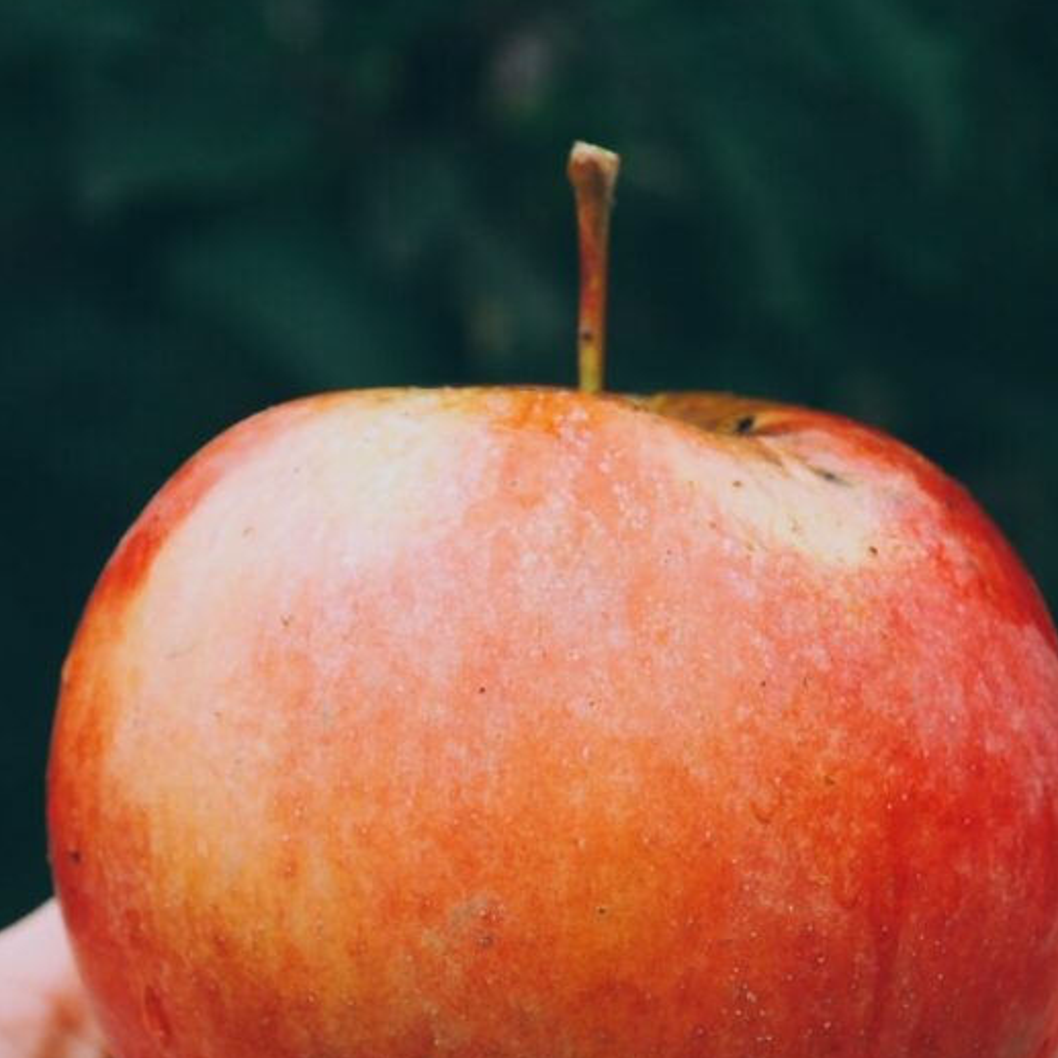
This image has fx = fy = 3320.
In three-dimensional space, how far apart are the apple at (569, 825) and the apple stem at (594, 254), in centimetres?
about 5.8 cm
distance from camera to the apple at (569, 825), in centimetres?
about 26.5 cm
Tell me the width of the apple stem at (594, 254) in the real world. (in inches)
about 0.1 in
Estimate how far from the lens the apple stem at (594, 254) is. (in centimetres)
about 29.5 cm
